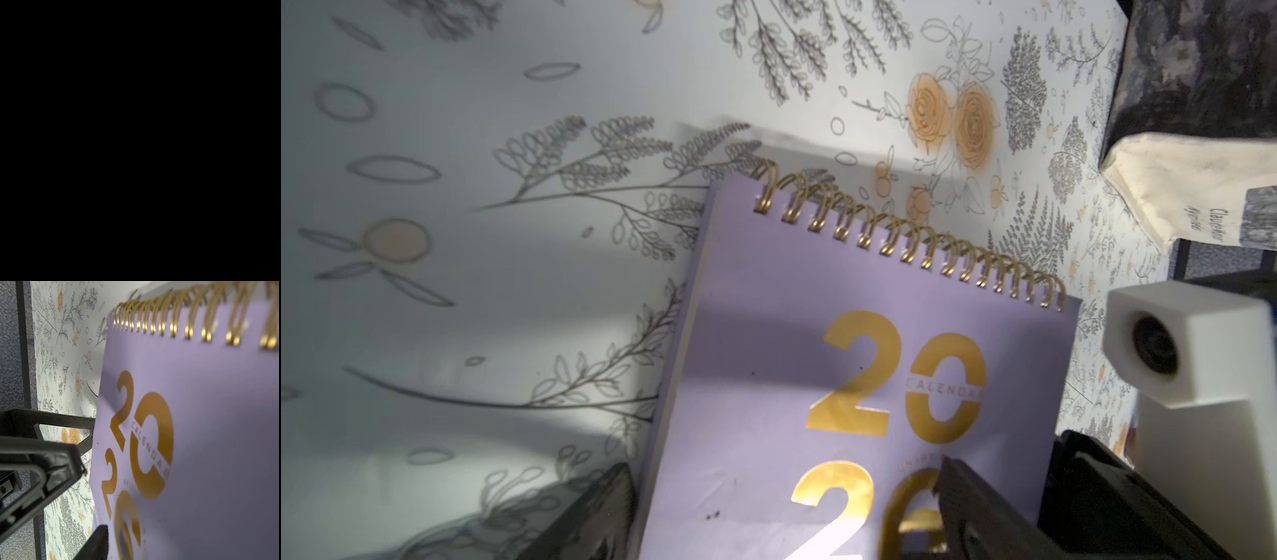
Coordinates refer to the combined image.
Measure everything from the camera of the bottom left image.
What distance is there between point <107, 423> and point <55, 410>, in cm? Around 19.1 cm.
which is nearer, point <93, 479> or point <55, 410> Point <93, 479>.
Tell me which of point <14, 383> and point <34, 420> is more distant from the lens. Point <14, 383>.
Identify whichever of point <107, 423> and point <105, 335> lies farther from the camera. Point <105, 335>.
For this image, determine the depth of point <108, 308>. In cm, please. Around 15.4 cm.
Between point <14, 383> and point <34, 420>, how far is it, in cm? Around 34.6 cm.
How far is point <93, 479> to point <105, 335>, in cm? Around 11.4 cm.
